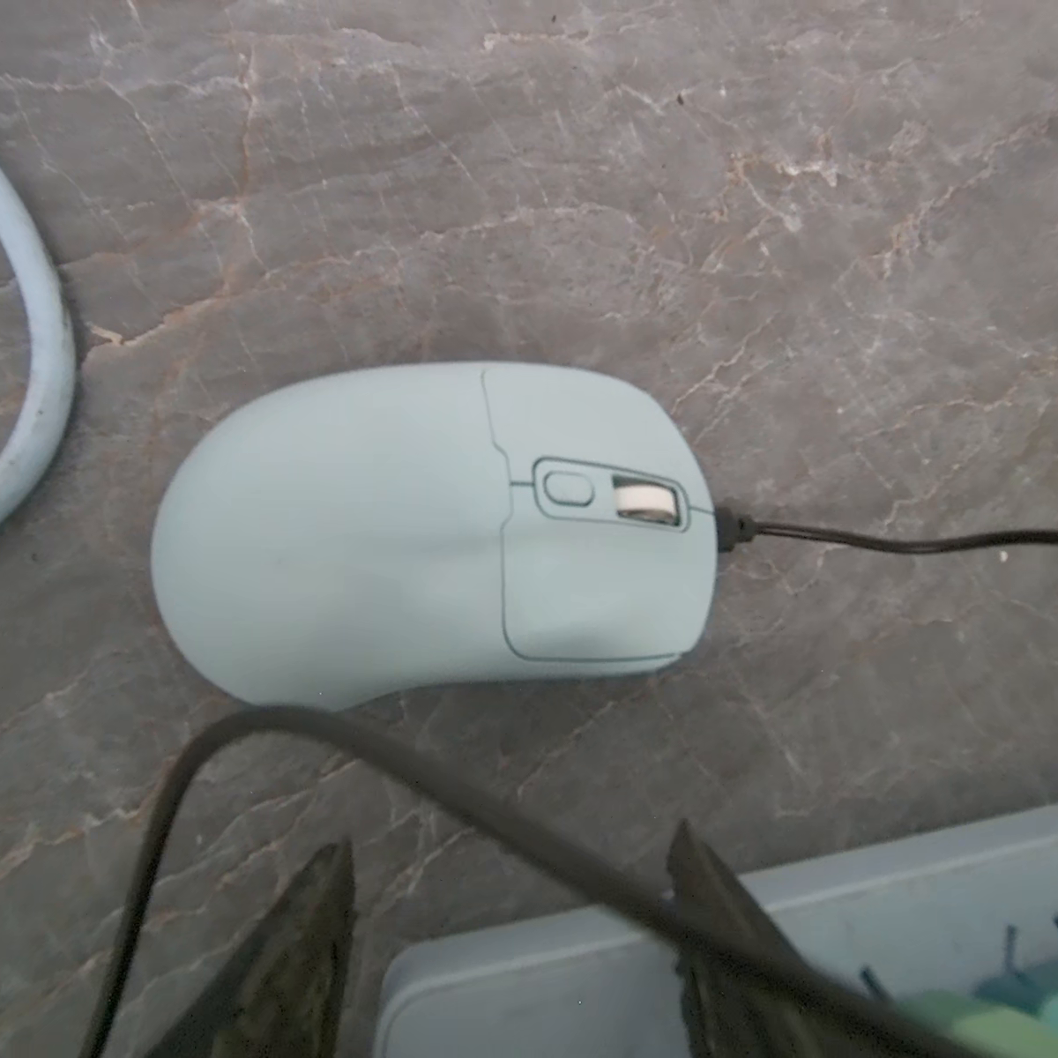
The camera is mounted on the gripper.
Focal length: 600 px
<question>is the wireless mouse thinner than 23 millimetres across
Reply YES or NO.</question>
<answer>NO.</answer>
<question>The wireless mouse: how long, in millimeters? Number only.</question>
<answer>107</answer>
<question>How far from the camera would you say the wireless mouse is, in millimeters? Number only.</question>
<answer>94</answer>
